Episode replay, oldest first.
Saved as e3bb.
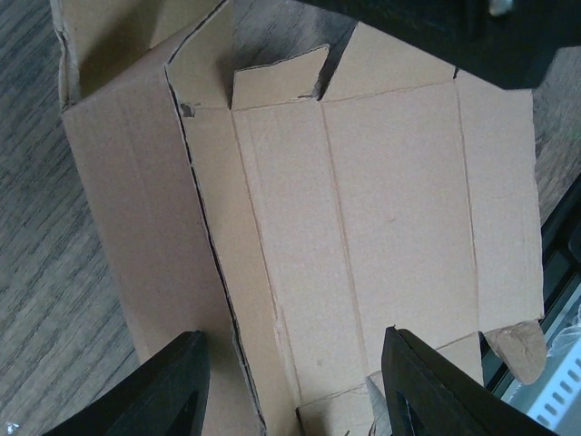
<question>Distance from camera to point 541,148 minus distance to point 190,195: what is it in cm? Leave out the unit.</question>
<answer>16.4</answer>
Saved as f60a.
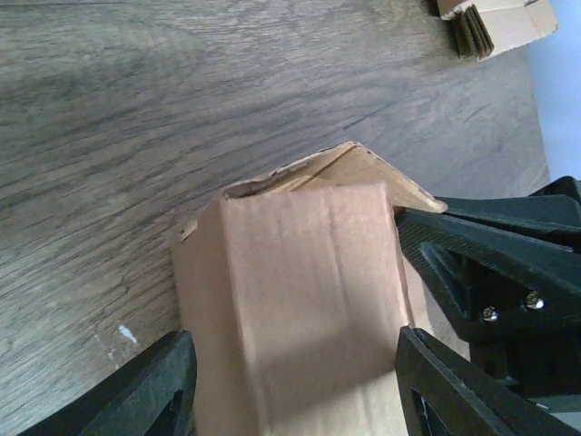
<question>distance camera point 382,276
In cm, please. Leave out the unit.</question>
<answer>10.4</answer>
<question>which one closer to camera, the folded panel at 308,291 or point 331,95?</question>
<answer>folded panel at 308,291</answer>
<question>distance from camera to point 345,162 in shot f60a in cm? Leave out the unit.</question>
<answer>13.2</answer>
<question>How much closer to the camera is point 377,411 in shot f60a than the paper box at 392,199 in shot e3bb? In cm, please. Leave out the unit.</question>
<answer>11.8</answer>
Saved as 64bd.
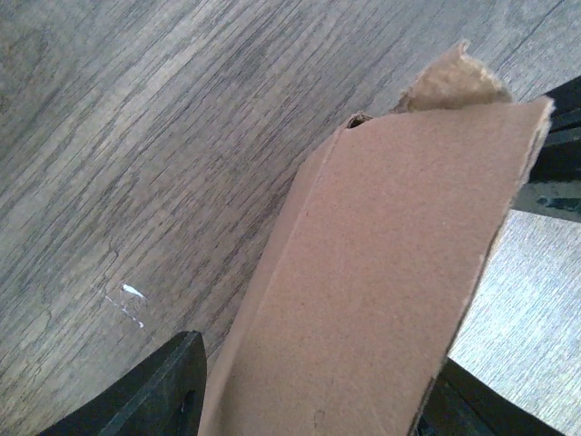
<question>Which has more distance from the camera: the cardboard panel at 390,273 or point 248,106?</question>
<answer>point 248,106</answer>
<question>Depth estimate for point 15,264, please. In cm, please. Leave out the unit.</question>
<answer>17.3</answer>
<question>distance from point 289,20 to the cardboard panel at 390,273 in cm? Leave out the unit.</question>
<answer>16.0</answer>
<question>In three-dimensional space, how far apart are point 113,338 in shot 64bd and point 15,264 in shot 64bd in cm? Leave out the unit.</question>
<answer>5.9</answer>
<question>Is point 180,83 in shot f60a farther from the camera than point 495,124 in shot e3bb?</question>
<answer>no</answer>
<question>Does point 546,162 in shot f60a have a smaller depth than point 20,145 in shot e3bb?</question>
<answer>no</answer>
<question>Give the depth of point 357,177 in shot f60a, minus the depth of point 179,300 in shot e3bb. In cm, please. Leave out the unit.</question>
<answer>4.4</answer>
